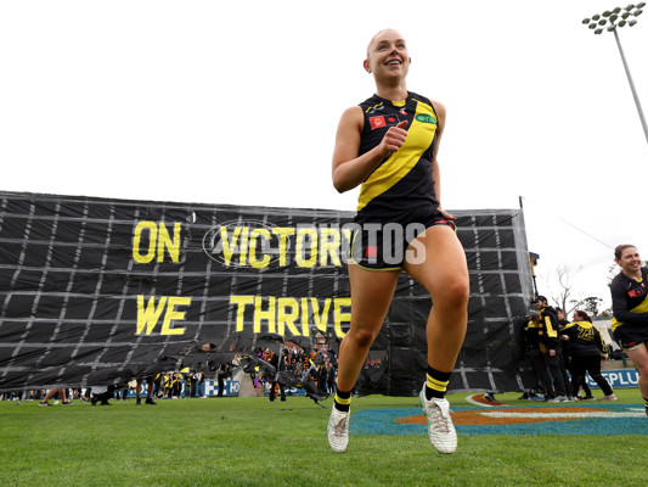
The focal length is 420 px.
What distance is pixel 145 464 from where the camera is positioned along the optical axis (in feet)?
8.91

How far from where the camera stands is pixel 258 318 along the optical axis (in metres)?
9.58

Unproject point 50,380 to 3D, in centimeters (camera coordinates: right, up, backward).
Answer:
(-540, -270, -820)

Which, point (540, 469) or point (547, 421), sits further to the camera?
point (547, 421)

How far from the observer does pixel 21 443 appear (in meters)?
3.69

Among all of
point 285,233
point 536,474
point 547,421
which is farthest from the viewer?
point 285,233

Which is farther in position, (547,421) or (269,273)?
(269,273)

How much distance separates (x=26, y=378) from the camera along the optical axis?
8.12 m

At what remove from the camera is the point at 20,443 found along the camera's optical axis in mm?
3689

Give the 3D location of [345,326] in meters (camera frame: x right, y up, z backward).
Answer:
(0.50, -1.91, -9.64)

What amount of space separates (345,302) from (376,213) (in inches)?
301

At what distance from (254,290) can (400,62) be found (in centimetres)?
789

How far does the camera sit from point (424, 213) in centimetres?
241

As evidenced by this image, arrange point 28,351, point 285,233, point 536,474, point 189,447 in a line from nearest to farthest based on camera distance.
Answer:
point 536,474
point 189,447
point 28,351
point 285,233

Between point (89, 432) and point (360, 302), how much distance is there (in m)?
3.76

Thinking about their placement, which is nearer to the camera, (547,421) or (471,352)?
(547,421)

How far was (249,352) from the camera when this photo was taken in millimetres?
8566

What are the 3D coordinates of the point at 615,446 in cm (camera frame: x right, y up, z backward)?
(208, -144, -304)

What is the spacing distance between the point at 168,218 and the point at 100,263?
6.01ft

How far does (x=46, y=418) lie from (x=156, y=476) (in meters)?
5.31

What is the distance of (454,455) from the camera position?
9.14 feet

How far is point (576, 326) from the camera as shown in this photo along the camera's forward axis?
9262 millimetres

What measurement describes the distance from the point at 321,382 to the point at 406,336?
2.10 metres
